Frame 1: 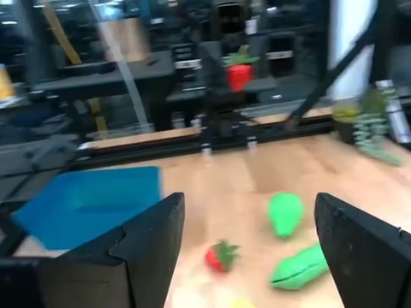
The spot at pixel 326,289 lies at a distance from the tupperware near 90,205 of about 40.8 cm.
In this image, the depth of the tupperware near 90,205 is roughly 51.2 cm.
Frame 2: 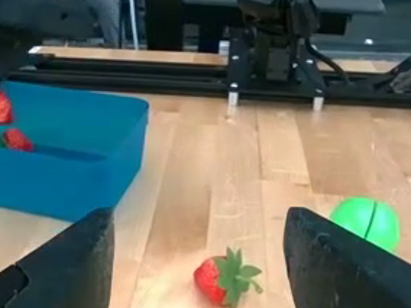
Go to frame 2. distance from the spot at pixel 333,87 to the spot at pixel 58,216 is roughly 39.7 cm
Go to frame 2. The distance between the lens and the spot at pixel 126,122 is 46.0 cm.
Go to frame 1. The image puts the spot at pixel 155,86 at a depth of 91.7 cm.
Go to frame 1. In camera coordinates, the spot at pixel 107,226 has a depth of 38.8 cm.
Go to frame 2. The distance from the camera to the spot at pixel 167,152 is 49.7 cm.
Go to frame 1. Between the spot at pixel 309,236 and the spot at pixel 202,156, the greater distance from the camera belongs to the spot at pixel 202,156.
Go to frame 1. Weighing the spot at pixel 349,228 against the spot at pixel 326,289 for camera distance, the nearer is the spot at pixel 349,228.
